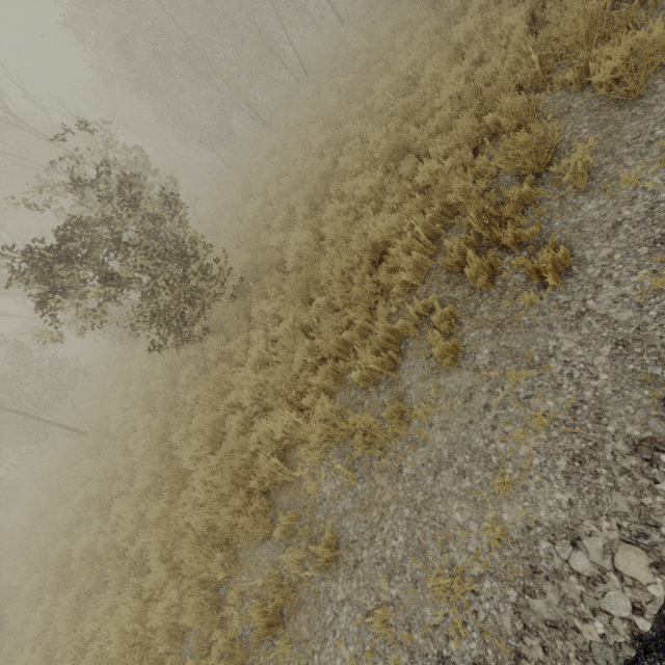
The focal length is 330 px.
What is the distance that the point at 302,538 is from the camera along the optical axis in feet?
12.4

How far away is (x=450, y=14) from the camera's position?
27.2ft

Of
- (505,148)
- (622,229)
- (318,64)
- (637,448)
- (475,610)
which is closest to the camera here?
(637,448)

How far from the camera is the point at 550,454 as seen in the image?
8.65 feet

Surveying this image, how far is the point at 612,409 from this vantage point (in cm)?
251

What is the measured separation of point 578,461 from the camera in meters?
2.49

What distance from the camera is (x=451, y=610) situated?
2582 millimetres

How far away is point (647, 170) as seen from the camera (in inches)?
126

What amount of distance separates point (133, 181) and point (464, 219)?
23.9 feet

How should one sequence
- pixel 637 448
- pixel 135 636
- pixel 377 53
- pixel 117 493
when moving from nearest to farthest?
pixel 637 448 → pixel 135 636 → pixel 117 493 → pixel 377 53

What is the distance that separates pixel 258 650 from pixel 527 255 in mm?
5168

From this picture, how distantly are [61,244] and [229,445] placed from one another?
4153 mm

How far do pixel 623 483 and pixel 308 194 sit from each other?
8.43 m

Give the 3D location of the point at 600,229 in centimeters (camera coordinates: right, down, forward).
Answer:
(262, -101, 325)

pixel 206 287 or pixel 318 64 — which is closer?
pixel 206 287

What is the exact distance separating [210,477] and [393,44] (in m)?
13.0

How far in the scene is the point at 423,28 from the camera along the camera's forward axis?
29.0ft

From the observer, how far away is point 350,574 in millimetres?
3273

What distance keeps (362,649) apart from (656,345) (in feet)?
11.3

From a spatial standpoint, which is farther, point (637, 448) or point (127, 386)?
point (127, 386)

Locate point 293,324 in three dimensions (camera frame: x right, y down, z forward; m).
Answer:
(-0.77, -0.15, 6.56)

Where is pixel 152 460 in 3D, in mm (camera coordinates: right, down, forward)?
(-3783, 2693, 6977)

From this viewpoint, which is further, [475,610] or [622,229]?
[622,229]
